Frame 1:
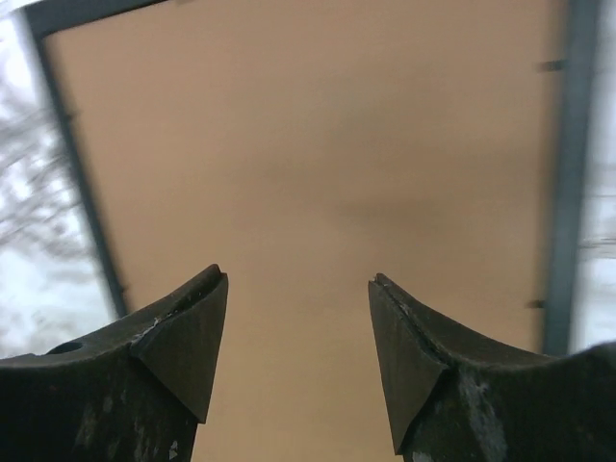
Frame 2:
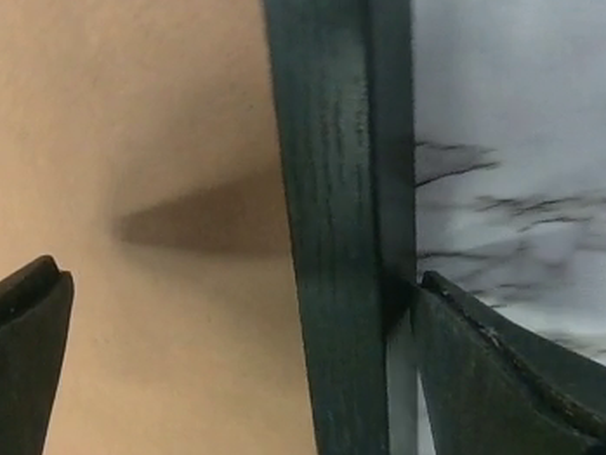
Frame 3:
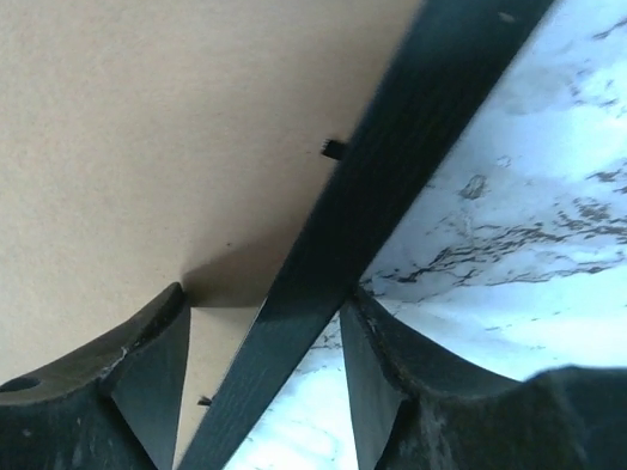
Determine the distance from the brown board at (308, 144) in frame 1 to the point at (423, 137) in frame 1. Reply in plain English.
The actual distance between the brown board at (308, 144) in frame 1 and the point at (423, 137) in frame 1 is close to 0.073 m.
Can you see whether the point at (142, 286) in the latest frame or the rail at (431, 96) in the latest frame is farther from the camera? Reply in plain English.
Depth comparison of the point at (142, 286) in the latest frame and the rail at (431, 96) in the latest frame: the farther is the point at (142, 286) in the latest frame.
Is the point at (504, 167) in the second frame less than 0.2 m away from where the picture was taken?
Yep
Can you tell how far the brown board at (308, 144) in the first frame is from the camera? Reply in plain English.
The brown board at (308, 144) in the first frame sits 0.248 m from the camera.
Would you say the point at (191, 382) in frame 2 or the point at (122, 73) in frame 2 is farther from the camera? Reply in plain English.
Between the point at (191, 382) in frame 2 and the point at (122, 73) in frame 2, the more distant from the lens is the point at (191, 382) in frame 2.
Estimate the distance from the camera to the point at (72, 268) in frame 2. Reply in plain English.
The point at (72, 268) in frame 2 is at a depth of 0.200 m.
